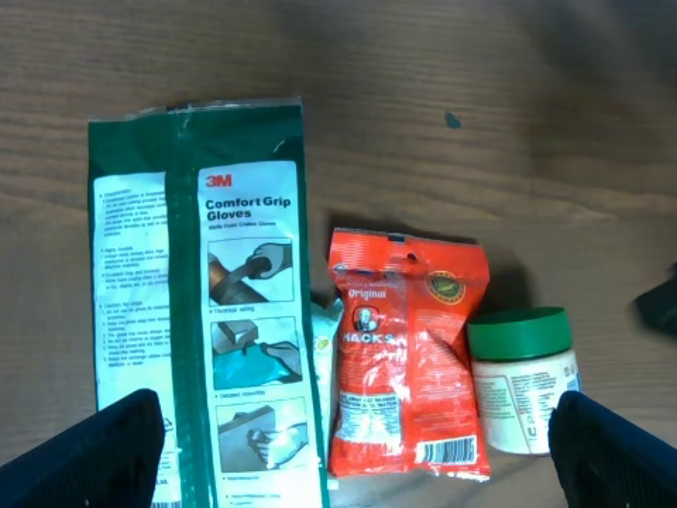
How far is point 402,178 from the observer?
1.107 feet

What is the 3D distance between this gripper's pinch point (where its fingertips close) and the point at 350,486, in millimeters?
248

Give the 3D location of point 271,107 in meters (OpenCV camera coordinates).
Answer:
(-0.043, -0.094, 0.296)

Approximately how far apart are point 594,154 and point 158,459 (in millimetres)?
388

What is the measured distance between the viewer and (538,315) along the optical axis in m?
0.295

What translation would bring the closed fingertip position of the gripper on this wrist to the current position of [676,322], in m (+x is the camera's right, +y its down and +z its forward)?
(0.137, -0.006, 0.087)

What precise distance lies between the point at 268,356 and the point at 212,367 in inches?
1.30

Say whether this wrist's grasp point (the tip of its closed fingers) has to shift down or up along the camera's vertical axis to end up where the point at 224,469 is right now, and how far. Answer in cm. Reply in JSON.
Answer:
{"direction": "down", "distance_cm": 8.9}

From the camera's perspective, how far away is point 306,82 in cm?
33.1

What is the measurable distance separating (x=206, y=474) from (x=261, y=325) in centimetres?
9.1

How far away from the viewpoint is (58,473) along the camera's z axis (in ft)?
0.224

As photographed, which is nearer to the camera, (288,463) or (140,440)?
(140,440)

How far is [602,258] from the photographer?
362mm

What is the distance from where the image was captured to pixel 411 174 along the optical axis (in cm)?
33.9

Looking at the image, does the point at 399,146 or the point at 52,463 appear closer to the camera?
the point at 52,463

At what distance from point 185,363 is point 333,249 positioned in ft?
0.372

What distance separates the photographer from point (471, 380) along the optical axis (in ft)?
1.000

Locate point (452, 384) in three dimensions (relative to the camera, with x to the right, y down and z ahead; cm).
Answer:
(7.5, 8.6, 30.1)

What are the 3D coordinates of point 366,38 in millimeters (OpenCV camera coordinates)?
(21, -161, 343)

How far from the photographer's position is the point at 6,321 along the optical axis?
0.284m

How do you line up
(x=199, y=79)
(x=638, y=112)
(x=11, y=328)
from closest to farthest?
1. (x=11, y=328)
2. (x=199, y=79)
3. (x=638, y=112)

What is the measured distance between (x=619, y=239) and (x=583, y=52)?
159mm

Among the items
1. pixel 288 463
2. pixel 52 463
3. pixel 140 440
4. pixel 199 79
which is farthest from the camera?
pixel 199 79

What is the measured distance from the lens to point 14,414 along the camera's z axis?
280 mm

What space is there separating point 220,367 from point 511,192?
0.248m

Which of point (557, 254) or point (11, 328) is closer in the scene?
point (11, 328)

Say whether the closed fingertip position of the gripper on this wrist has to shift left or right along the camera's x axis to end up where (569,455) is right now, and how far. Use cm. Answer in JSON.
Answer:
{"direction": "right", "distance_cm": 4.3}
